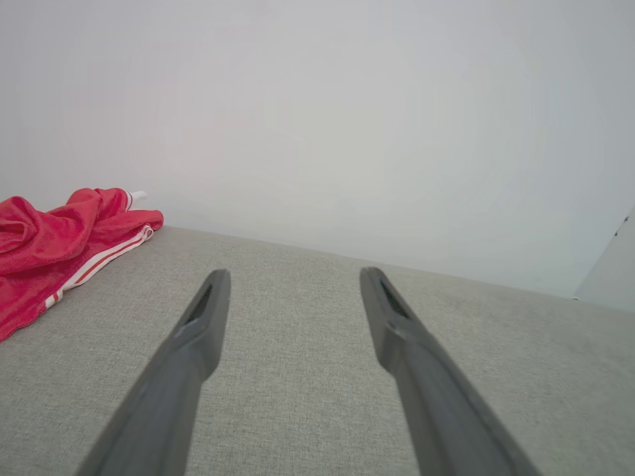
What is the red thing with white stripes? It looks like a crumpled piece of clothing, lying at the left edge of the view.
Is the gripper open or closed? It is open.
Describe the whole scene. Two grey gripper fingers reach in from the bottom over a flat grey surface that is mostly empty. A crumpled red fabric item with white trim lies at the left edge. A plain pale wall fills the background.
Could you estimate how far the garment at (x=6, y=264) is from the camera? The camera is 10.2in from the garment at (x=6, y=264).
